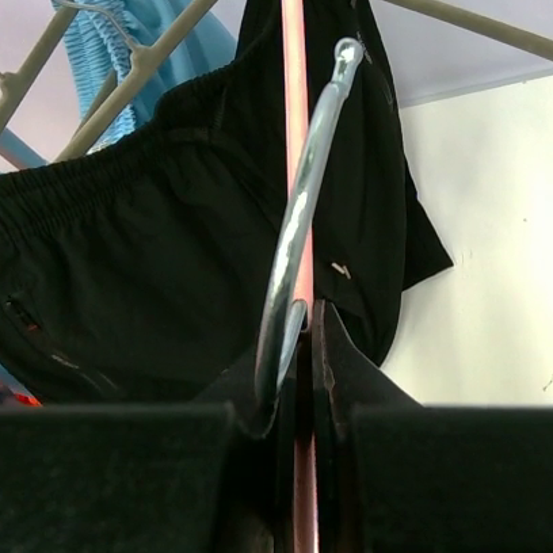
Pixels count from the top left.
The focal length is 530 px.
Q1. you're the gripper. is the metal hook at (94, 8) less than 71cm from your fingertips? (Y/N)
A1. Y

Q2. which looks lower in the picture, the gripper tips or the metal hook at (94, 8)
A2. the gripper tips

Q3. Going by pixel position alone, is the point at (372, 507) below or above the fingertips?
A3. below

